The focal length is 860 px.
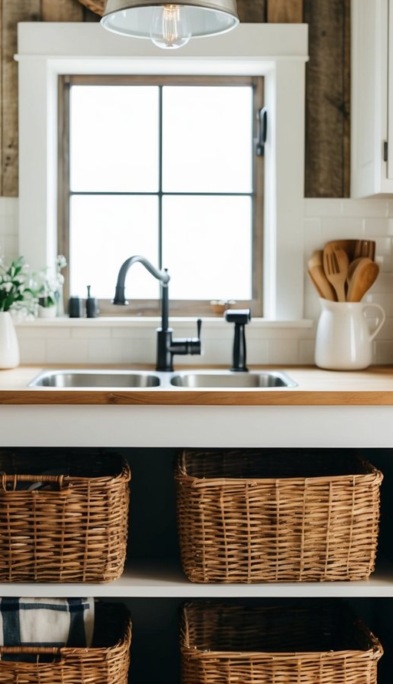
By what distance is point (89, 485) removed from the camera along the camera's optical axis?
7.15 ft

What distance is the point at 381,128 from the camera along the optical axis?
2.65m

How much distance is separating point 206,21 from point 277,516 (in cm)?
129

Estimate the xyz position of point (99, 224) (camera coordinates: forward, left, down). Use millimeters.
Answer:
(3102, 352, -427)

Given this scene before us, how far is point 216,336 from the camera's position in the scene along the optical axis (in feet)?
9.70

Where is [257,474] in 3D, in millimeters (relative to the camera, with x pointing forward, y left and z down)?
(2633, -186, 404)

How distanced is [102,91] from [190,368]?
105 cm

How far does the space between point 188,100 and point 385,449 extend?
55.2 inches

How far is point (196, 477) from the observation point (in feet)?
7.72

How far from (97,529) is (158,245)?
124 centimetres

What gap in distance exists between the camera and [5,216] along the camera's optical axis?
293 centimetres

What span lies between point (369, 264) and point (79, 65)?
47.4 inches

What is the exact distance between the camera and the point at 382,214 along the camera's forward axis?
9.81 feet

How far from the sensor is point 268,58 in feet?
9.59

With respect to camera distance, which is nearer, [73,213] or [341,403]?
[341,403]

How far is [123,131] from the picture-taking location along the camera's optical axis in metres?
3.09

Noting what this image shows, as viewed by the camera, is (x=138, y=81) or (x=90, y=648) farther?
(x=138, y=81)

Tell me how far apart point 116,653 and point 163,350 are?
975mm

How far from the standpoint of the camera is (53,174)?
302 centimetres

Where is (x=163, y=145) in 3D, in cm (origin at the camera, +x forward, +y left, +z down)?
(309, 12, -71)

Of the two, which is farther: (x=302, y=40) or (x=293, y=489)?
(x=302, y=40)
